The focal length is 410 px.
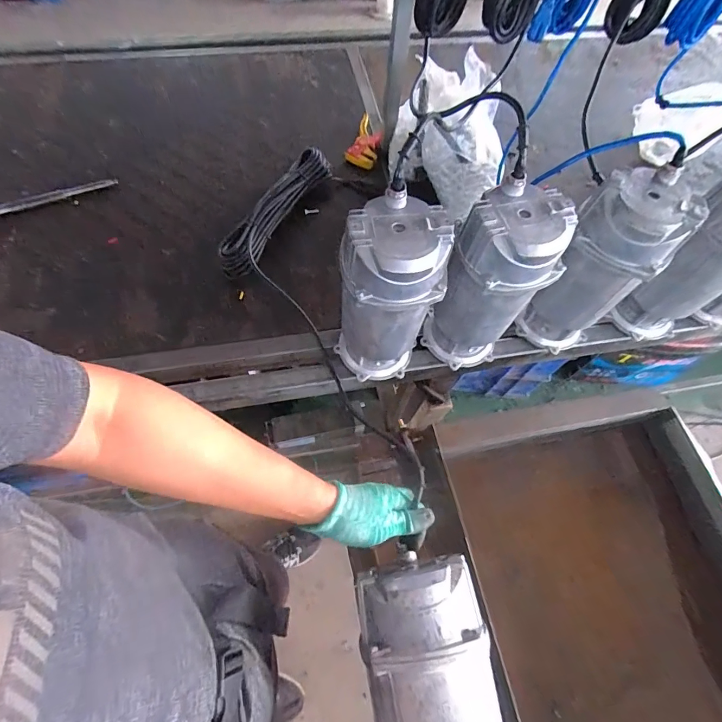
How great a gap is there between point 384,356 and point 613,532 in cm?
50.7

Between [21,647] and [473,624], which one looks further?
[473,624]

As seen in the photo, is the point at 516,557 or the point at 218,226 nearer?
the point at 516,557

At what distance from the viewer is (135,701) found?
0.245 m

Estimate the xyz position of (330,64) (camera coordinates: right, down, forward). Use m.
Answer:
(-0.081, -0.782, 1.060)

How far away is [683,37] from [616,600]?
2.934 ft

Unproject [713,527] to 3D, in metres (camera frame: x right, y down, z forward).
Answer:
(0.554, 0.261, 0.663)

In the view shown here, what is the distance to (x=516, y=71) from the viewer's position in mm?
1173

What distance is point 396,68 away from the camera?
2.653 feet

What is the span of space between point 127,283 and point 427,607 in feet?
2.424

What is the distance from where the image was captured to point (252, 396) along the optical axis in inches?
27.18

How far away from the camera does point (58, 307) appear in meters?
0.757

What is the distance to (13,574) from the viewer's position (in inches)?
7.22

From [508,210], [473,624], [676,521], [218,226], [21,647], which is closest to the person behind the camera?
[21,647]

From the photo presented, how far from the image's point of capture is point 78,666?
0.201 meters

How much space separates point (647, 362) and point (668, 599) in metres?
1.032

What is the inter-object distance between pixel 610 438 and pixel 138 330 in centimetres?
88.6

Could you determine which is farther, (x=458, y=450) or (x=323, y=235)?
(x=323, y=235)

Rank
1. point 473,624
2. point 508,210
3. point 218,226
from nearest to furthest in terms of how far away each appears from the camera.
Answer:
point 473,624 < point 508,210 < point 218,226

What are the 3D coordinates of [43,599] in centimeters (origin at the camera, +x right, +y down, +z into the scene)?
(-14.8, 11.1, 19.1)

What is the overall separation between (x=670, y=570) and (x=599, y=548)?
99 mm

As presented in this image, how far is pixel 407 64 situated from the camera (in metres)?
0.793

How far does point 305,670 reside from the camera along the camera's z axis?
1.237m
